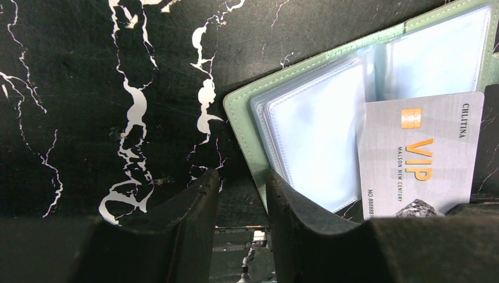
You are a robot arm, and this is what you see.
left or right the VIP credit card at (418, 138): right
